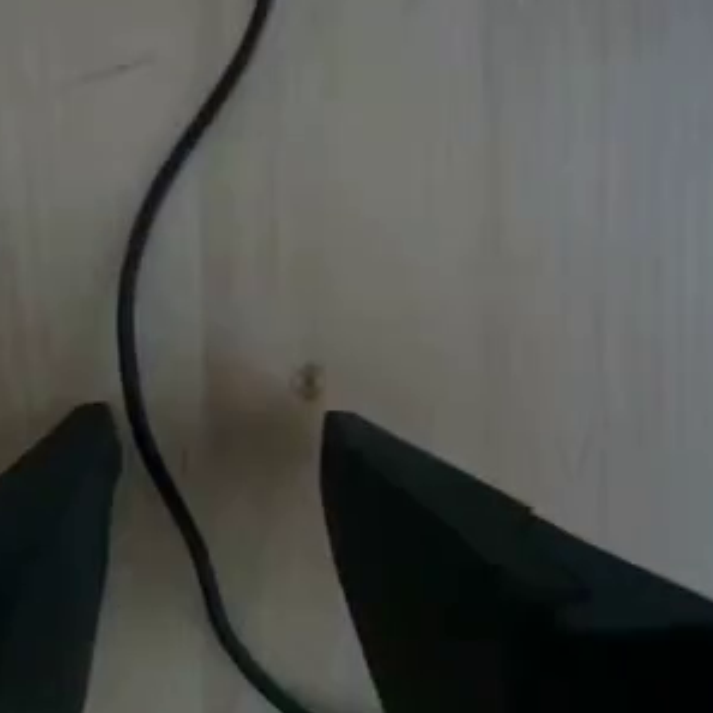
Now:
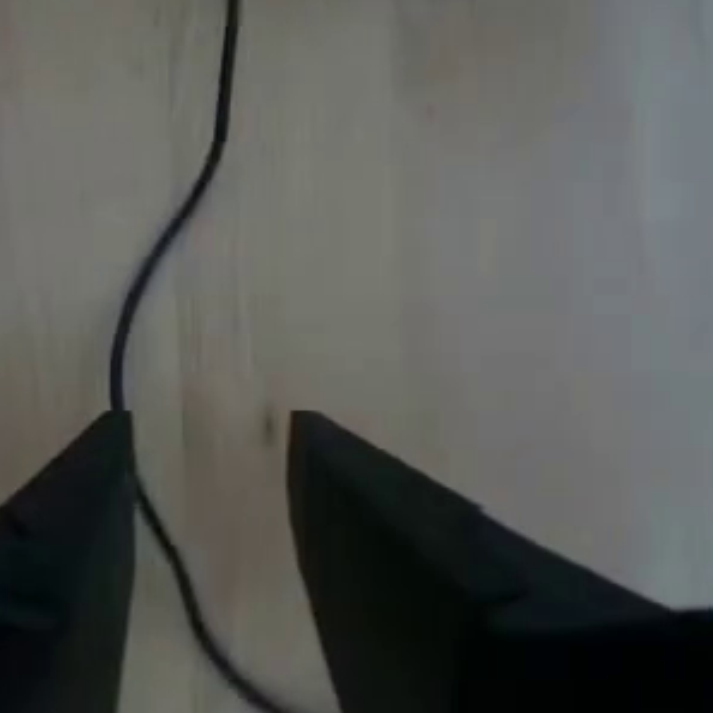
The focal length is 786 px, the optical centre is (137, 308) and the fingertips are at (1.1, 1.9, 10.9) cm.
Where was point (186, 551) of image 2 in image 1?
[208, 541]
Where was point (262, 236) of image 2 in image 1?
[313, 137]
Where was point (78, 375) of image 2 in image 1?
[74, 312]
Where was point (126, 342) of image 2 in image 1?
[135, 279]
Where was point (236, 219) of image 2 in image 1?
[277, 110]
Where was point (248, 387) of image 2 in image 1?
[283, 333]
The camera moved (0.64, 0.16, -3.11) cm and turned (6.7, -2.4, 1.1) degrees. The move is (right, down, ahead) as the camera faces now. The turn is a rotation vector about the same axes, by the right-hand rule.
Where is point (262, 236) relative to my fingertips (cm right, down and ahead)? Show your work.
Same point in image 1: (313, 137)
Lens distortion: small
Without the rotation = (313, 137) rotated by (-6.7, 2.4, -1.1) degrees = (342, 226)
Disparity in x = 342 − 262 = 80 px
Pixels from centre = 342 − 137 = 205 px
Depth = (focal length × move right − pixels from centre × move ahead) ÷ disparity = (786 × 0.64 − 205 × (-3.11)) ÷ 80 = (503.04 − (-637.55)) ÷ 80 = 1140.59 ÷ 80 = 14.3 cm
Right of the camera = (x − centre x) × depth ÷ focal length = (262 − 137) × 14.3 ÷ 786 = 2.3 cm
Down from the camera = (y − centre y) × depth ÷ focal length = (236 − 308) × 14.3 ÷ 786 = -1.3 cm
Offset = (right, down, depth) − fingertips = (2.3, -1.3, 14.3) − (1.1, 1.9, 10.9) = (1.2, -3.2, 3.4) cm
Between the fingers? no
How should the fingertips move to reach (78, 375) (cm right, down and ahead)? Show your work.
Same point in image 1: (74, 312)
Lens distortion: small
Without the rotation = (74, 312) rotated by (-6.7, 2.4, -1.1) degrees = (108, 405)
Disparity in x = 108 − 78 = 30 px
Pixels from centre = 108 − 137 = -29 px
Depth = (focal length × move right − pixels from centre × move ahead) ÷ disparity = (786 × 0.64 − (-29) × (-3.11)) ÷ 30 = (503.04 − 90.19) ÷ 30 = 412.85 ÷ 30 = 13.8 cm
Right of the camera = (x − centre x) × depth ÷ focal length = (78 − 137) × 13.8 ÷ 786 = -1.0 cm
Down from the camera = (y − centre y) × depth ÷ focal length = (375 − 308) × 13.8 ÷ 786 = 1.2 cm
Offset = (right, down, depth) − fingertips = (-1.0, 1.2, 13.8) − (1.1, 1.9, 10.9) = (-2.1, -0.7, 2.9) cm
Between the fingers? no
